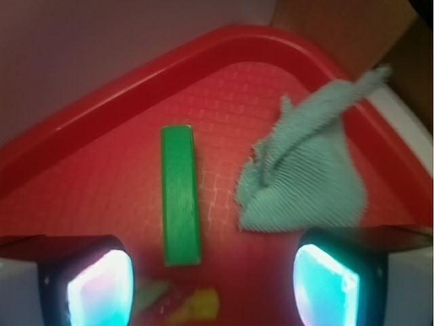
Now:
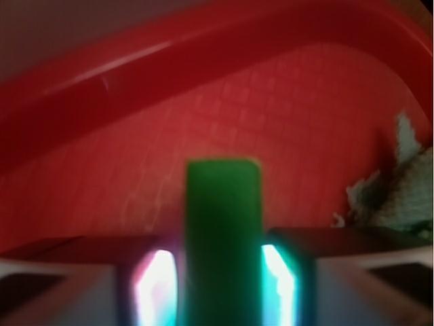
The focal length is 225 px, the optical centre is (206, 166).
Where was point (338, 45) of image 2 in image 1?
[248, 61]
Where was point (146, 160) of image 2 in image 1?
[141, 141]
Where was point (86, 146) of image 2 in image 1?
[109, 137]
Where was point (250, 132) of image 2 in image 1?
[195, 119]
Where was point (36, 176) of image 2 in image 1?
[85, 155]
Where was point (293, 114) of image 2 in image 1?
[220, 106]
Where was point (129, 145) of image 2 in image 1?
[131, 134]
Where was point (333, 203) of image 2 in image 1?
[248, 152]
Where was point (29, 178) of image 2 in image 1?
[81, 157]
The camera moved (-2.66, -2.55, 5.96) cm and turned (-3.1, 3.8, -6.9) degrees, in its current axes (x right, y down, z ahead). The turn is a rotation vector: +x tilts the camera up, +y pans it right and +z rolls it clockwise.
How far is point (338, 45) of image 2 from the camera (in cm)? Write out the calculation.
In image 1: (248, 61)
Lens distortion: too large to triangulate
Depth by eye ≈ 8.7 cm
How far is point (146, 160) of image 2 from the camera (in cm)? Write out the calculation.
In image 1: (141, 141)
Lens distortion: small
Corrected for the turn = (141, 141) rotated by (3.1, -3.8, 6.9) degrees = (128, 119)
Disparity in y = 119 − 160 = -41 px
Pixels from centre = 119 − 166 = -47 px
Depth = (focal length × move down − pixels from centre × move ahead) / disparity = (225 × (-2.55) − (-47) × 5.96) / (-41) = (-573.75 − (-280.12)) / (-41) = -293.63 / (-41) = 7.2 cm
